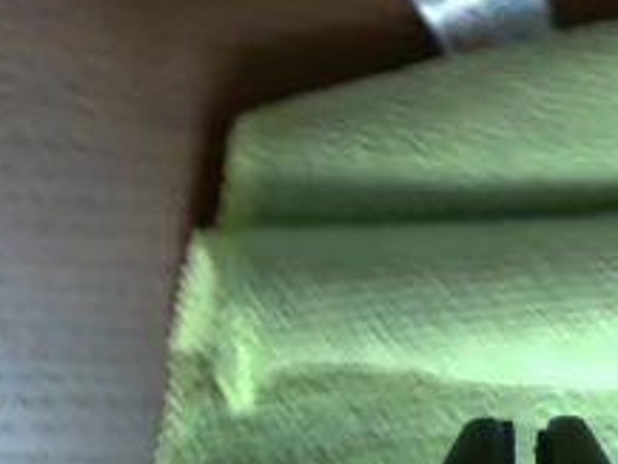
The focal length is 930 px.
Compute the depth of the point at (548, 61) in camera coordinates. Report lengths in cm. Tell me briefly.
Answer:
Estimated at 16.0 centimeters.
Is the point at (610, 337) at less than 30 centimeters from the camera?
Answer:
Yep
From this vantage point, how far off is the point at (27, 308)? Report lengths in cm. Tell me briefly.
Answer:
16.5 centimeters.
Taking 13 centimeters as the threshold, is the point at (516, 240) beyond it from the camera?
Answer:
Yep
